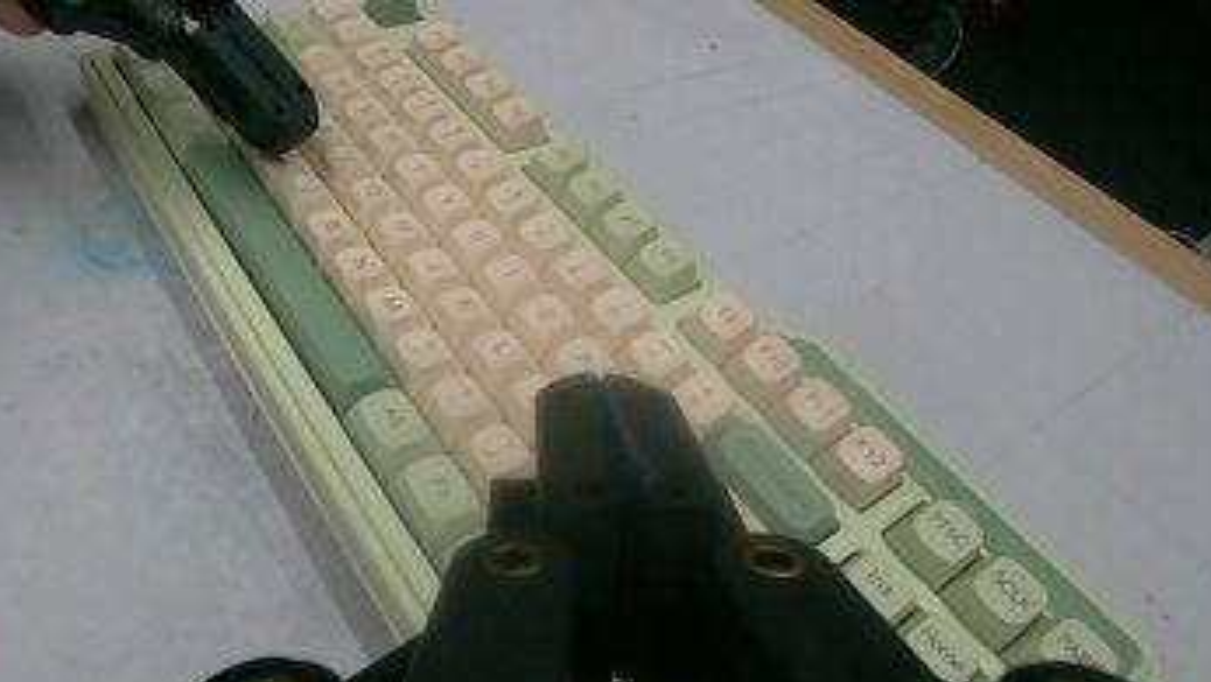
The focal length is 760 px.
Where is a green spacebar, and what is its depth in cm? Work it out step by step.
Pixel: (351, 375)
Edge pixels: (260, 288), (309, 255)
Apparent span = sqrt((309 - 260)^2 + (288 - 255)^2) = 59 px
Real span: about 1.7 cm
Distance from the camera = focal length * real span / apparent span = 760 * 1.7 / 59 = 21.9 cm
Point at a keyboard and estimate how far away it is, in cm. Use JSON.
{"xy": [428, 264], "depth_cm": 22.8}
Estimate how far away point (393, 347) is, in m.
0.208
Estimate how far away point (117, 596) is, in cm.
18.2
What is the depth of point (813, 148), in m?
0.377
